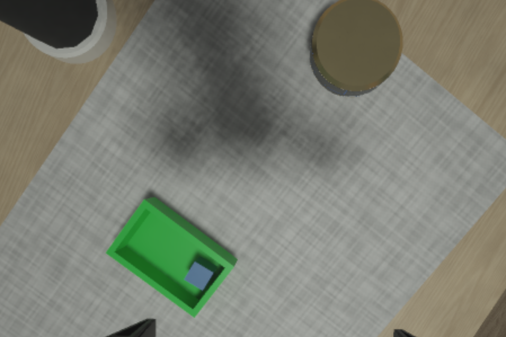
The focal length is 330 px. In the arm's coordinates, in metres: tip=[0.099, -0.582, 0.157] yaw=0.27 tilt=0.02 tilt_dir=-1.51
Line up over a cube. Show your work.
Cube: pixel (201, 273)
Going straight down, the gripper lands at: (278, 238)
Gap right in the image: about -0.078 m
Gap up in the image: about -0.034 m
Image right, in the arm's axes = (cos(yaw), sin(yaw)) = (cos(0.27), sin(0.27)) = (0.964, 0.267)
Image up, in the arm's axes = (-sin(yaw), cos(yaw)) = (-0.267, 0.964)
Move = gap right * image right + gap up * image up = -0.078 * (0.964, 0.267) + (-0.034) * (-0.267, 0.964) = (-0.066, -0.054) m
Goal = tip + move = (0.099, -0.582) + (-0.066, -0.054) = (0.033, -0.636) m
Length of the move = sqrt((-0.066)^2 + (-0.054)^2) = 0.085 m
Already lined up (within 0.02 m)? 0.085 >= 0.02, so no
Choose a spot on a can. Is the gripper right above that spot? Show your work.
Can: pixel (355, 46)
Going straight down, the gripper lands at: (278, 238)
Gap right in the image: about 0.065 m
Gap up in the image: about 0.190 m
Image right, in the arm's axes = (cos(yaw), sin(yaw)) = (cos(0.27), sin(0.27)) = (0.964, 0.267)
Image up, in the arm's axes = (-sin(yaw), cos(yaw)) = (-0.267, 0.964)
Move = gap right * image right + gap up * image up = 0.065 * (0.964, 0.267) + 0.190 * (-0.267, 0.964) = (0.012, 0.201) m
Goal = tip + move = (0.099, -0.582) + (0.012, 0.201) = (0.111, -0.381) m
Length of the move = sqrt(0.012^2 + 0.201^2) = 0.201 m
Lined up (within 0.02 m)? 0.201 >= 0.02, so no
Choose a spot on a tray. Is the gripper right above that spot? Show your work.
Tray: pixel (169, 254)
Going straight down, the gripper lands at: (278, 238)
Gap right in the image: about -0.119 m
Gap up in the image: about -0.021 m
Image right, in the arm's axes = (cos(yaw), sin(yaw)) = (cos(0.27), sin(0.27)) = (0.964, 0.267)
Image up, in the arm's axes = (-sin(yaw), cos(yaw)) = (-0.267, 0.964)
Move = gap right * image right + gap up * image up = -0.119 * (0.964, 0.267) + (-0.021) * (-0.267, 0.964) = (-0.109, -0.052) m
Goal = tip + move = (0.099, -0.582) + (-0.109, -0.052) = (-0.010, -0.634) m
Length of the move = sqrt((-0.109)^2 + (-0.052)^2) = 0.121 m
Lined up (within 0.02 m)? 0.121 >= 0.02, so no
